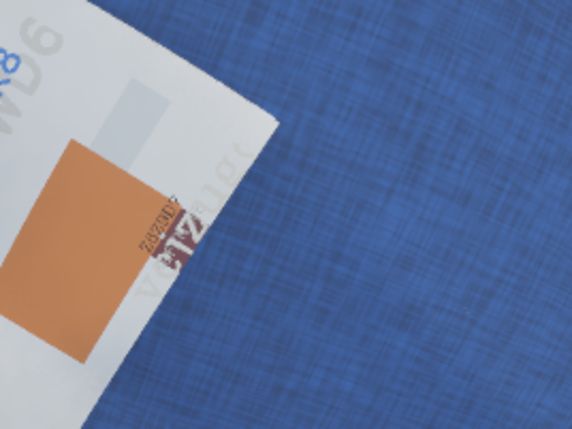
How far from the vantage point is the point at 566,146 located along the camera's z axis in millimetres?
223

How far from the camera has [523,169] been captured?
224mm

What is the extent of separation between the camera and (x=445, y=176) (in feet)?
0.73

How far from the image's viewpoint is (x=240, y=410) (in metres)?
0.24

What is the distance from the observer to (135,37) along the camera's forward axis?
0.19 metres

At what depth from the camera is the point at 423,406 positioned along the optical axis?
241mm

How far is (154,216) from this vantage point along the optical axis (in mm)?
199

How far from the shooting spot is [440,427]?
24.3 centimetres

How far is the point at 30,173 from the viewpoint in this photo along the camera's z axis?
0.635ft
